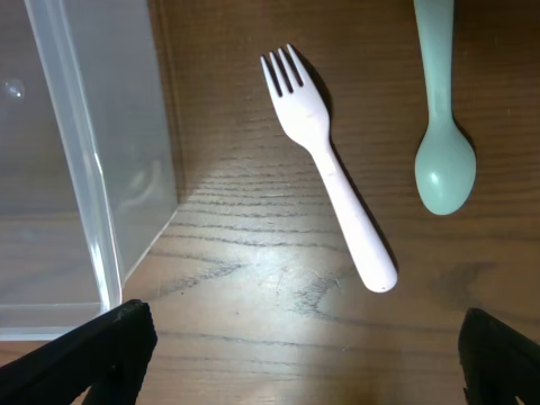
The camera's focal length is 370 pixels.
Operator: does the gripper need to shift right to line up with the spoon
Return a boolean.
Robot: true
Operator: I need to center on the container at (61, 200). Shift left or right?
Robot: left
Operator: If I want the fingers aimed exactly at the fork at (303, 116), how do I shift them without going forward?
Robot: right: 0.00m, then up: 0.03m
Operator: What's the z-distance of the fork from the camera?
Robot: about 0.19m
